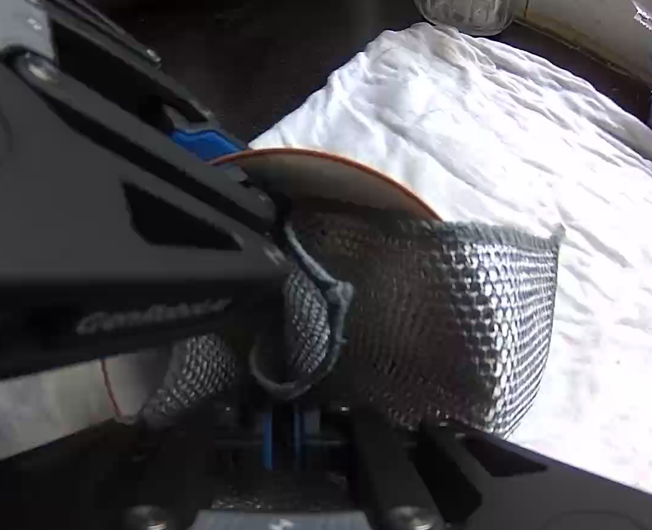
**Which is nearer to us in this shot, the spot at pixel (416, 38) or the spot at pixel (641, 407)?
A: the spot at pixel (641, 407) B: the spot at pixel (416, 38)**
A

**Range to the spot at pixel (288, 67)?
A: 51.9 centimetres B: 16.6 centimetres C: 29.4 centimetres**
C

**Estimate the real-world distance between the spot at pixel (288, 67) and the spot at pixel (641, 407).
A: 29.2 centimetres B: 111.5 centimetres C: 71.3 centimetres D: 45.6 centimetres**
A

